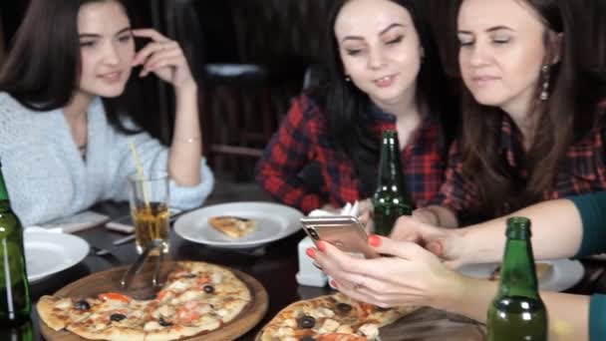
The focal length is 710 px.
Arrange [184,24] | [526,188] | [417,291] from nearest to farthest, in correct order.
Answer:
1. [417,291]
2. [526,188]
3. [184,24]

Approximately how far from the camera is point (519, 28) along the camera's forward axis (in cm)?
175

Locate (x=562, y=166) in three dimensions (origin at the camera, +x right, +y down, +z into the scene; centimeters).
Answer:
(69, -1, 189)

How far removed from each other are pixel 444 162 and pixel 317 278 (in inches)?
35.0

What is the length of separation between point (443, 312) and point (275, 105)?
394cm

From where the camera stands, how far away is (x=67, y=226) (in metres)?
1.84

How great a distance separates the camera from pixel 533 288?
0.89 m

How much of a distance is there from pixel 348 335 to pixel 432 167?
110 cm

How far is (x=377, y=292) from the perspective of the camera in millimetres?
1185

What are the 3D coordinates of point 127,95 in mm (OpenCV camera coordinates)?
(-587, -251, 2375)

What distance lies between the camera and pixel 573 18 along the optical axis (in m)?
1.77

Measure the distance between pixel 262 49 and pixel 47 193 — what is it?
3.23 m

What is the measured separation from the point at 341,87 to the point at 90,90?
0.76m

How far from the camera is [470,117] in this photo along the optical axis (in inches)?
77.7

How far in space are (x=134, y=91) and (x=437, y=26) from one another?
2542 mm

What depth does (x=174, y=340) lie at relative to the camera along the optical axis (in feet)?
3.94

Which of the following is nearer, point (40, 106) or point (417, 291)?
point (417, 291)

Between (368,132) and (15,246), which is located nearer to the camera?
(15,246)

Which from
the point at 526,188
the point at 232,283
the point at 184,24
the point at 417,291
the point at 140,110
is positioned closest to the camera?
the point at 417,291

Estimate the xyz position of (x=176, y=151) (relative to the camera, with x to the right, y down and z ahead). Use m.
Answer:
(-0.40, -0.06, 2.25)

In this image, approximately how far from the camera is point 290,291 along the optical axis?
1398 mm

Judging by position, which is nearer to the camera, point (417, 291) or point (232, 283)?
point (417, 291)

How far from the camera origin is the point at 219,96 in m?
5.36
